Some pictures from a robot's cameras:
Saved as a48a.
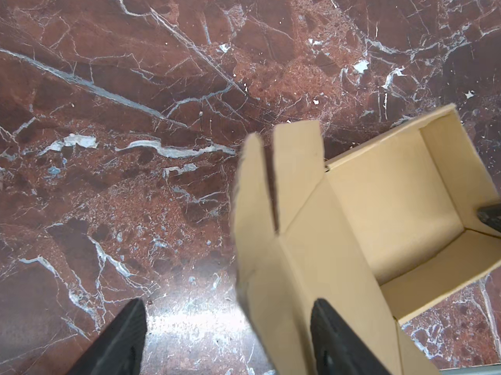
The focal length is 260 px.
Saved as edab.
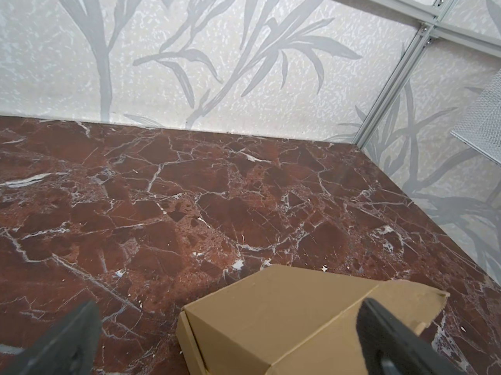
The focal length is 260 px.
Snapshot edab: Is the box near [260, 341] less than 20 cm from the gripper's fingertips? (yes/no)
yes
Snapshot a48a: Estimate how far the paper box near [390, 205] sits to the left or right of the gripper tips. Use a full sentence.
Measured left/right from the fingertips, the paper box near [390, 205] sits 19.1 cm to the right.
